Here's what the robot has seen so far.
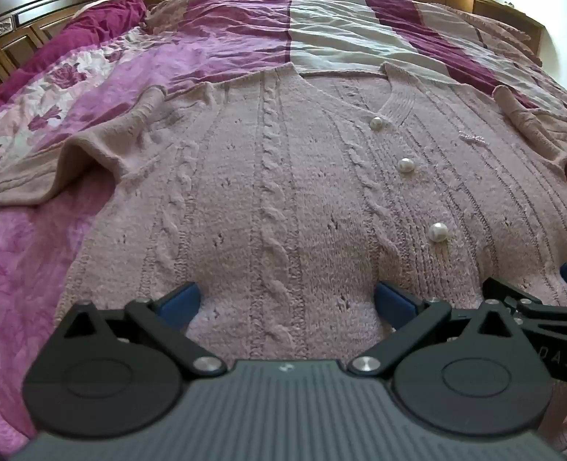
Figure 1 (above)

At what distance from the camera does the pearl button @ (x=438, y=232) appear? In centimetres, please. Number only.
15.1
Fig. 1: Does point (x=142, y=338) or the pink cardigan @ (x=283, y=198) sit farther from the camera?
pink cardigan @ (x=283, y=198)
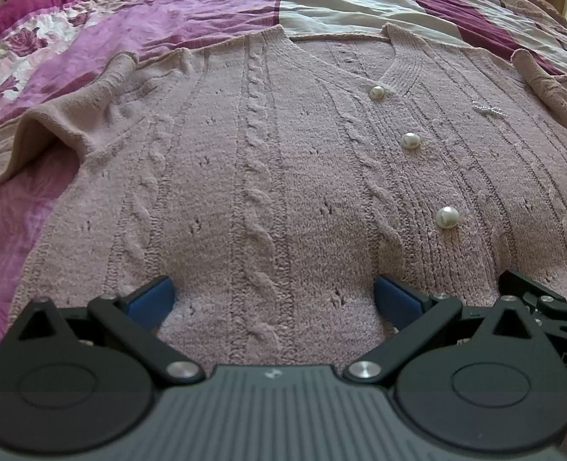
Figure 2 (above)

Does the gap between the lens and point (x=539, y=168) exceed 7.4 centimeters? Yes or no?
yes
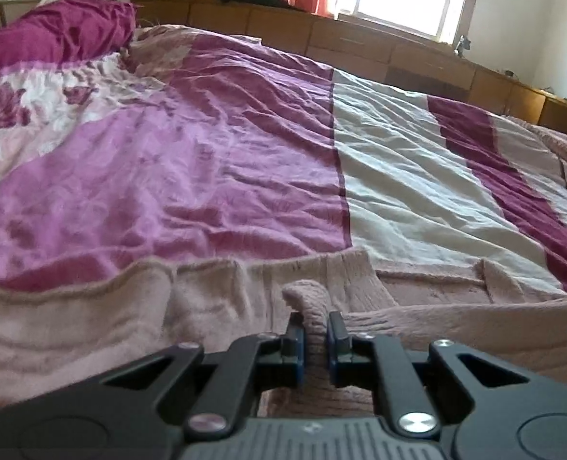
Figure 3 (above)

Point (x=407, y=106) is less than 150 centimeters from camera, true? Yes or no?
yes
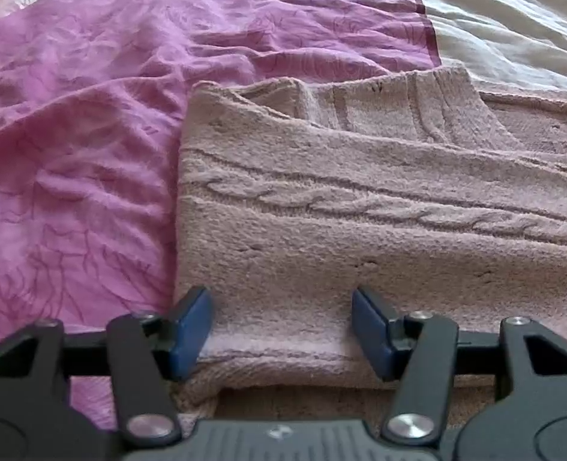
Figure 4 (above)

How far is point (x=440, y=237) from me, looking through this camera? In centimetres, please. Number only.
17.7
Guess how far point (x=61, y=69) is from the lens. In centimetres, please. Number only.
28.5
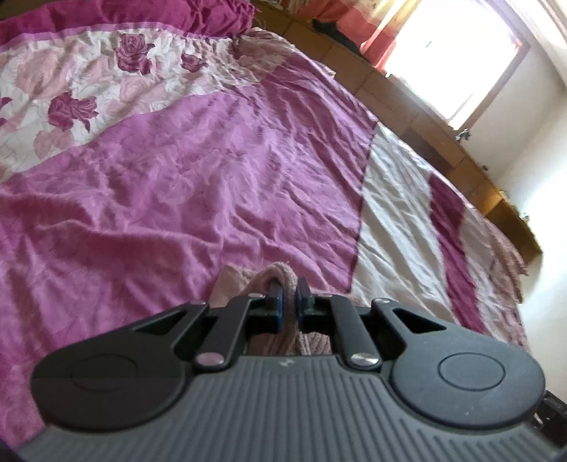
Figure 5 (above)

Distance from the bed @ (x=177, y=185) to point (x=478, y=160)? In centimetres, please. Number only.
308.0
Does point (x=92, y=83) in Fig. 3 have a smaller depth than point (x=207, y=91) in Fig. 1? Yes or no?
no
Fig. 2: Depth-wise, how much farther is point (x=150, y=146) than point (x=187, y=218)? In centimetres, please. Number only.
4.1
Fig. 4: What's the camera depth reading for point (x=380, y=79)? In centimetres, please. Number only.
27.0
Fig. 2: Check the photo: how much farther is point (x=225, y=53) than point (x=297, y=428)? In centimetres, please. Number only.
26.2
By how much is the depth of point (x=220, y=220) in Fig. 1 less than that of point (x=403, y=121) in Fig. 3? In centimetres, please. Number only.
61.5
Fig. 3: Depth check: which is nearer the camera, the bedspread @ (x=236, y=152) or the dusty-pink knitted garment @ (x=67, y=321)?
dusty-pink knitted garment
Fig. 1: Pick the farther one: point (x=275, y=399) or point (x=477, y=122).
point (x=477, y=122)
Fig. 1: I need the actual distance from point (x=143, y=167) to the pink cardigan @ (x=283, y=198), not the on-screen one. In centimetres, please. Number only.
12.9
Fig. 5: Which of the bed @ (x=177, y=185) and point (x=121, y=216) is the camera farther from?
bed @ (x=177, y=185)
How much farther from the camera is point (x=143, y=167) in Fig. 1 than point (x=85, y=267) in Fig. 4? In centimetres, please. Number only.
3.6
